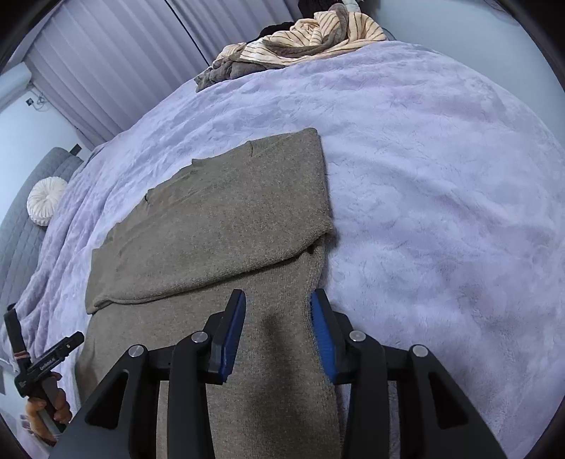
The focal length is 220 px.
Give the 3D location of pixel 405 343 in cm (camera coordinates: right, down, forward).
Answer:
(7.7, 6.2, 10.3)

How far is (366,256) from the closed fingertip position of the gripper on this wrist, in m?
0.069

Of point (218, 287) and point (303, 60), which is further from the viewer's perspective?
point (303, 60)

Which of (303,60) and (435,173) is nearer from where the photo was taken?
(435,173)

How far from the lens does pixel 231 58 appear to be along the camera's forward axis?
1.631ft

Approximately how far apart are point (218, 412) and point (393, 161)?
250 millimetres

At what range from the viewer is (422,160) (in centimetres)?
15.4

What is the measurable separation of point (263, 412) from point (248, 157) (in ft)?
0.891

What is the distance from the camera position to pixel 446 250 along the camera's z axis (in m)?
0.115

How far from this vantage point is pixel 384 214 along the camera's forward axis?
0.152 metres

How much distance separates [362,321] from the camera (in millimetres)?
121

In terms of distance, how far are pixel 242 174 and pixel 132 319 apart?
21.8 centimetres

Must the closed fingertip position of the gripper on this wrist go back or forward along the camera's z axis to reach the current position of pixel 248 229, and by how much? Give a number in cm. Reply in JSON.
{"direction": "forward", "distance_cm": 6.8}

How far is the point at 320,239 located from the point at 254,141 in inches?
7.65

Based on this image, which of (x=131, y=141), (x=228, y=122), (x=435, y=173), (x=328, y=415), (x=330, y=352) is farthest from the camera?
(x=131, y=141)

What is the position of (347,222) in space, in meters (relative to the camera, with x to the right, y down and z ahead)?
(0.056, -0.015, 0.165)

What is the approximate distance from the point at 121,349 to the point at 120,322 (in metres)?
0.039

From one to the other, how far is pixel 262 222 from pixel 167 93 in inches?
75.18

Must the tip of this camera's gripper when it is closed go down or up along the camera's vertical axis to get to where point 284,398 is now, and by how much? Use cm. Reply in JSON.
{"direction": "down", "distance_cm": 6.1}

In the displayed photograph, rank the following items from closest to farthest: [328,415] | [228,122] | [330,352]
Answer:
[330,352]
[328,415]
[228,122]

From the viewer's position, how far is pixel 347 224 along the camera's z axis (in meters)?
0.164

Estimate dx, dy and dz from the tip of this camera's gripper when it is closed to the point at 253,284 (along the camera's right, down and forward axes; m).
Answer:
(-0.019, -0.003, 0.035)

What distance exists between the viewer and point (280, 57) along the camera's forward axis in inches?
15.78

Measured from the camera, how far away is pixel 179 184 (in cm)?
31.3

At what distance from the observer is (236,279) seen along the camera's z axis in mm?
174

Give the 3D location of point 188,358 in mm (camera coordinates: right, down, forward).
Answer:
(-31, 42, 64)

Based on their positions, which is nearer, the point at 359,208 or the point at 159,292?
the point at 359,208
